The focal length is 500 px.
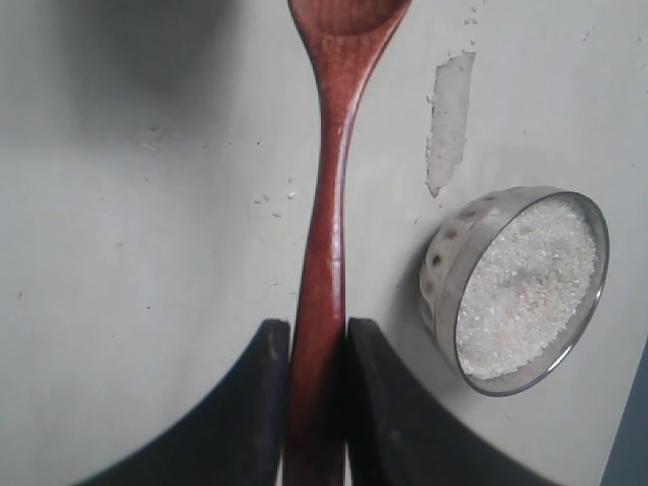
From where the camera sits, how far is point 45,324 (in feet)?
0.773

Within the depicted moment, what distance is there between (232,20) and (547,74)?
9.09 inches

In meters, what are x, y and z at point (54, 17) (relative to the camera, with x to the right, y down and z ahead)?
(-0.108, -0.082, 0.202)

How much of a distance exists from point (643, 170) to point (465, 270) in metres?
0.280

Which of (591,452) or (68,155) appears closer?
(68,155)

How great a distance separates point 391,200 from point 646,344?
1.381 feet

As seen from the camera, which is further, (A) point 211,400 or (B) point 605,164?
(B) point 605,164

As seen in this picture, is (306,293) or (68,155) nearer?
(306,293)

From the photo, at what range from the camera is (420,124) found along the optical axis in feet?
1.018

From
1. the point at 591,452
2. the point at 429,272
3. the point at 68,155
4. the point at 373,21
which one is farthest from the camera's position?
the point at 591,452

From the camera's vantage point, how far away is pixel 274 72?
0.254 m

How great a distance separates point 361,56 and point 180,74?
131 millimetres

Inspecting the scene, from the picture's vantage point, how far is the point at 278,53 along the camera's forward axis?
0.828 ft

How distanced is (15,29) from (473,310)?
0.263 meters

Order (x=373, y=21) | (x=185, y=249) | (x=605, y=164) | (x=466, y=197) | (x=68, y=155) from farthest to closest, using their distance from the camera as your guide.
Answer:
(x=605, y=164), (x=466, y=197), (x=185, y=249), (x=68, y=155), (x=373, y=21)

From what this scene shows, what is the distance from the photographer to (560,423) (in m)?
0.512

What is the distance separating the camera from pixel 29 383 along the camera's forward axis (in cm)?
24.0

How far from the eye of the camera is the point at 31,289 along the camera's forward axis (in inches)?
8.98

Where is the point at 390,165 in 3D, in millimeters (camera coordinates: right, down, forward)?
(42, -35, 309)

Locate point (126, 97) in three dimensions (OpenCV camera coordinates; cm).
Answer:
(-8.7, -5.5, 22.4)

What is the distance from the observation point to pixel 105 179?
230 millimetres

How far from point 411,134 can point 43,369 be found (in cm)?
23.6

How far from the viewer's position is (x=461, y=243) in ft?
0.943
